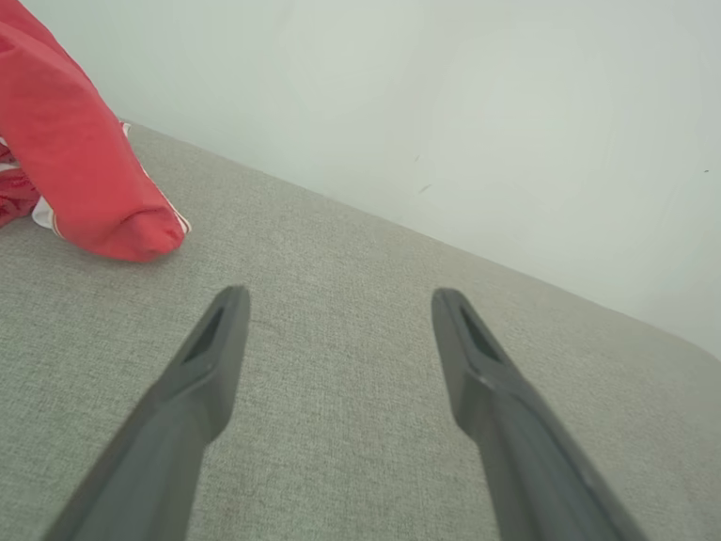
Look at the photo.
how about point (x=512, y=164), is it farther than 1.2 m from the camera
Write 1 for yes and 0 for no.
0
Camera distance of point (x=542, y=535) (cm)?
It's 6.2 cm away.
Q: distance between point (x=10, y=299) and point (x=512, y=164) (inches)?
Estimated: 25.1 in.
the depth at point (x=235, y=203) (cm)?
That's 36.9 cm.
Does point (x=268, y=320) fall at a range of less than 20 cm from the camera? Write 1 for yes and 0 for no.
0
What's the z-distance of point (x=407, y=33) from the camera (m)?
About 0.582 m.
